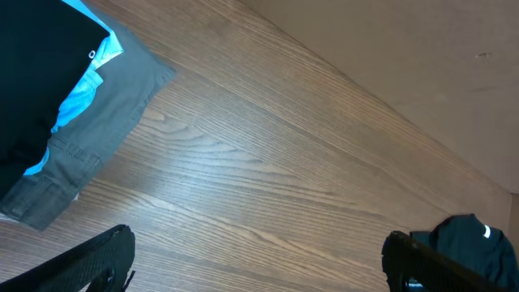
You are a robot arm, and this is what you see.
Query: In the wrist camera image, does the gripper need to move up or down to point straight at the black garment @ (33, 81)?
Result: Move up in the image.
Query: How far across, left or right, is the black garment @ (33, 81) from the jaws? No need to be exact.
Result: Something like 218 mm left.
Query: How much approach distance remains between the fingertips and the black garment @ (33, 81)? No need to be exact.
Result: 182 mm from the fingertips.
